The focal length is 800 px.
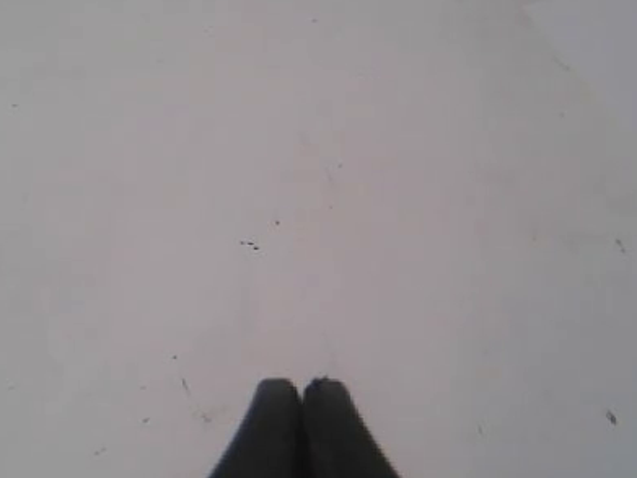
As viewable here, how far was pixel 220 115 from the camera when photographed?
1.163 feet

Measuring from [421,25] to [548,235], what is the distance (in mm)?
165

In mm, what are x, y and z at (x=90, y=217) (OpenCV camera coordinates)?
(-89, -8, 309)

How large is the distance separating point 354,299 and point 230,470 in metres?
0.180

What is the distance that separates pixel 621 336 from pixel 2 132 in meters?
0.267

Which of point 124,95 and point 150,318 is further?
point 124,95

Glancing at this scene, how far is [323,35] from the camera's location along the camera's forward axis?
1.325 ft

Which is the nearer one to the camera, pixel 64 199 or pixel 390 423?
pixel 390 423

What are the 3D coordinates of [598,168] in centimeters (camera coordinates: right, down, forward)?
(10.7, -2.7, 31.0)

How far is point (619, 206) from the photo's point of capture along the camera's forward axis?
29.3cm

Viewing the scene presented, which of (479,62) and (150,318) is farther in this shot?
(479,62)

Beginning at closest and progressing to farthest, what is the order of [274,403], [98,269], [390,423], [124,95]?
[274,403] → [390,423] → [98,269] → [124,95]

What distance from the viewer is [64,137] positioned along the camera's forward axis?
1.147ft

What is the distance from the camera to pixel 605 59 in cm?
37.0

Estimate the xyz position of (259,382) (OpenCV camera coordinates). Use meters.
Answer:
(-0.018, 0.044, 0.245)

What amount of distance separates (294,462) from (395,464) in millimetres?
137

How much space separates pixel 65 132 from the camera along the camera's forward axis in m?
0.352

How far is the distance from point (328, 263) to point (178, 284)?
5.3cm

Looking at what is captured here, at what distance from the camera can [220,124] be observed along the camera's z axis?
1.147ft

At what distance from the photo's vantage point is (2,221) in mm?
311

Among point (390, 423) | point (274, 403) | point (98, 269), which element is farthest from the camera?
point (98, 269)

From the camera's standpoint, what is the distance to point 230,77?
1.246 ft

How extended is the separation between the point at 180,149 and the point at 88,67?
90mm
